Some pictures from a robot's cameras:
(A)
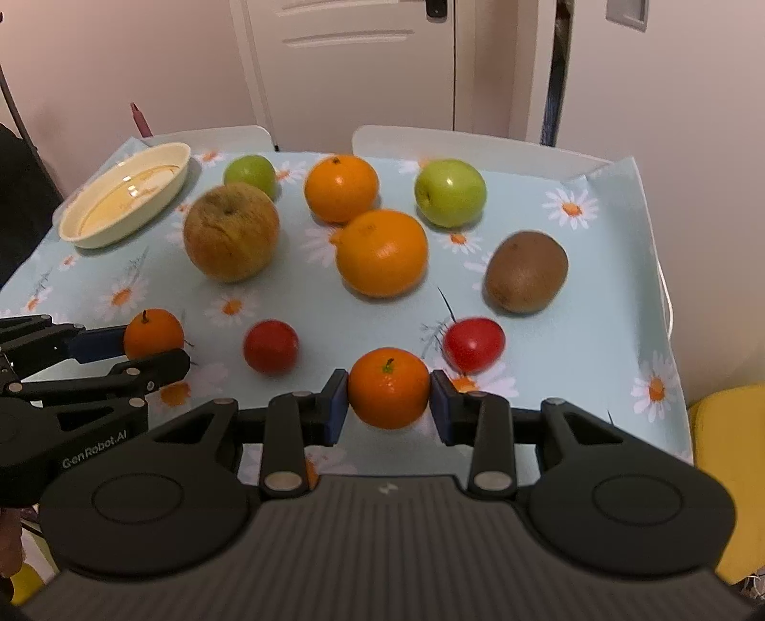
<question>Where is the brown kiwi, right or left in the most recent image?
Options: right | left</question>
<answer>right</answer>
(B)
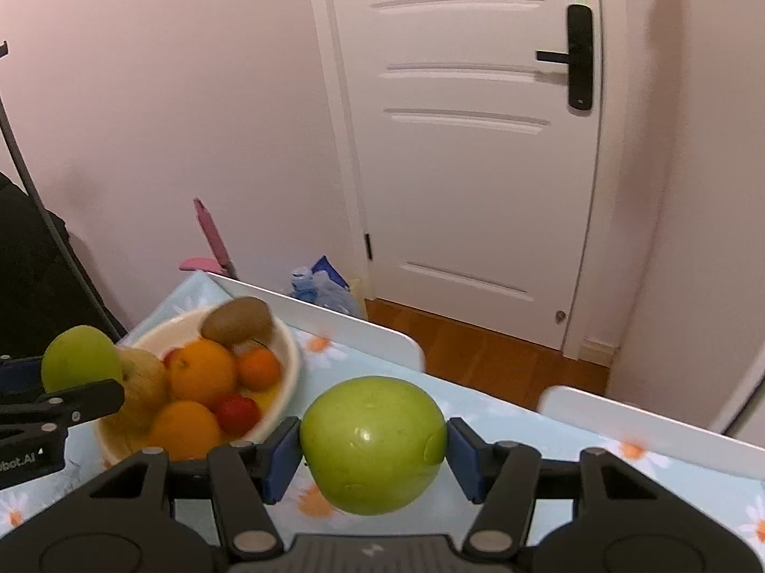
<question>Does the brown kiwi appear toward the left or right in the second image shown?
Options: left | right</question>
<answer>left</answer>
